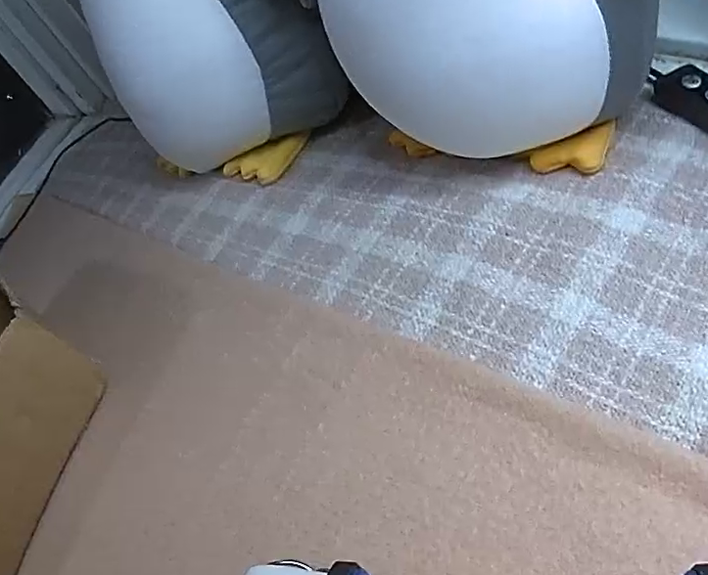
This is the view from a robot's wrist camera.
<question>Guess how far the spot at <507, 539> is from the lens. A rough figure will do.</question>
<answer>14 cm.</answer>
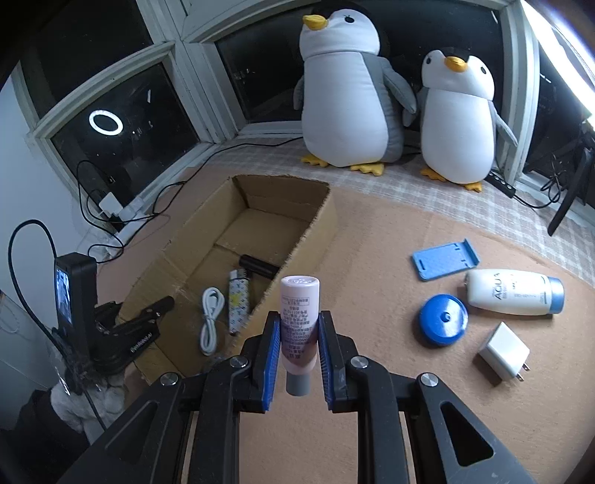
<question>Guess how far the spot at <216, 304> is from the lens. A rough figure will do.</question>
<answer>24 cm.</answer>
